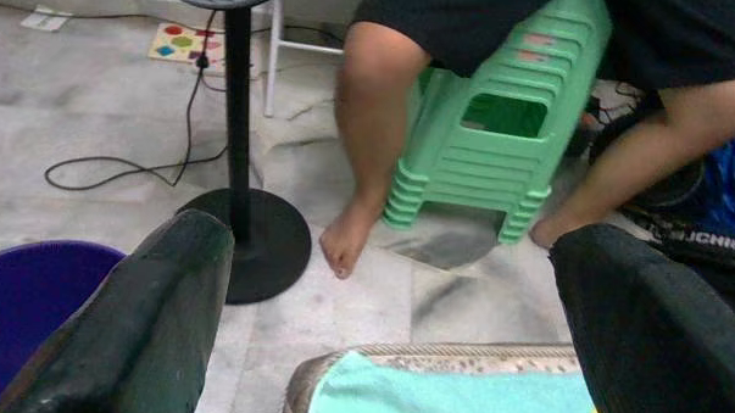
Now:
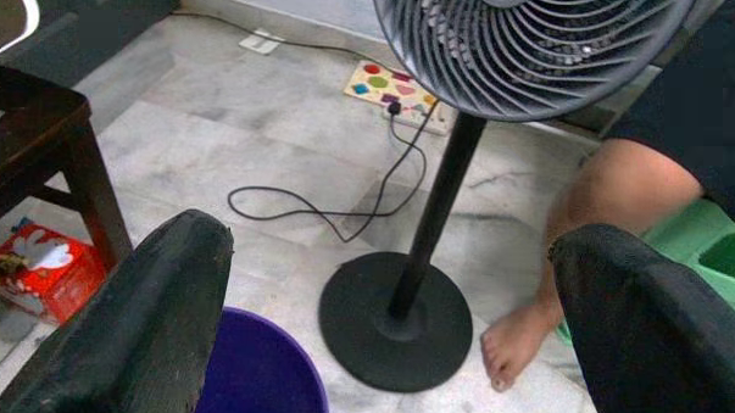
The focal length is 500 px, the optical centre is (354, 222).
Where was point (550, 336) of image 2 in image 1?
[378, 224]
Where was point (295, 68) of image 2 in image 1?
[91, 41]
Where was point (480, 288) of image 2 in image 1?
[313, 201]
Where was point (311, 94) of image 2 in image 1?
[114, 63]
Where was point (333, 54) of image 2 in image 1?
[129, 21]
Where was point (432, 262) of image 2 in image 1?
[264, 188]
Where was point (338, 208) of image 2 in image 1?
[165, 163]
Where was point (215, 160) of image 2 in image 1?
[21, 143]
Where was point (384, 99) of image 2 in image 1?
[191, 56]
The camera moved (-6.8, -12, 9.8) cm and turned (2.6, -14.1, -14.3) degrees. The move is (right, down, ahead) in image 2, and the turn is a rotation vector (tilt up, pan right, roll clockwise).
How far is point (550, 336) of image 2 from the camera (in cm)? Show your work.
Match in image 1: (378, 224)
Lens distortion: small
Corrected for the turn = (378, 224) rotated by (-2.6, 14.1, 14.3) degrees = (500, 269)
Disparity in y = 269 − 336 = -67 px
Pixels from centre = 269 − 222 = 47 px
Depth = (focal length × move down − pixels from centre × move ahead) ÷ disparity = (500 × (-12) − 47 × 9.8) ÷ (-67) = (-6000 − 460.6) ÷ (-67) = -6460.6 ÷ (-67) = 96.4 cm
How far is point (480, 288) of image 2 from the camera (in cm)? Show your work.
Match in image 1: (313, 201)
Lens distortion: small
Corrected for the turn = (313, 201) rotated by (-2.6, 14.1, 14.3) degrees = (439, 229)
Disparity in y = 229 − 288 = -59 px
Pixels from centre = 229 − 222 = 7 px
Depth = (focal length × move down − pixels from centre × move ahead) ÷ disparity = (500 × (-12) − 7 × 9.8) ÷ (-59) = (-6000 − 68.6) ÷ (-59) = -6068.6 ÷ (-59) = 102.9 cm
